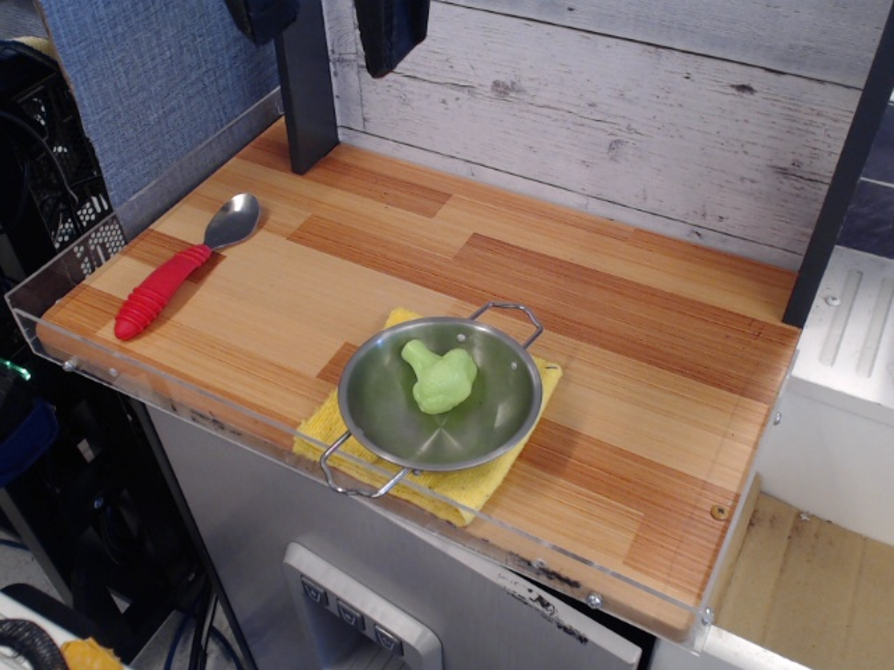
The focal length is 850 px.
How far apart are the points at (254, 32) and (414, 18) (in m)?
0.062
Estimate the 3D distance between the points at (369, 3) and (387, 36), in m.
0.013
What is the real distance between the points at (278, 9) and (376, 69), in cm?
5.8
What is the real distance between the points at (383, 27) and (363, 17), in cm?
0.7
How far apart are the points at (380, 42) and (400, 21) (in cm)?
1.6
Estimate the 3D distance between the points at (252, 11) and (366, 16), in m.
0.058
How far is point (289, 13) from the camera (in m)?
0.327
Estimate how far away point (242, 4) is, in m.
0.305
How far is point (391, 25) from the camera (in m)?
0.277
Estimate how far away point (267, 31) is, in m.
0.320
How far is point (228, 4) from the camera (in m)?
0.309
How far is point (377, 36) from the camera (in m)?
0.280
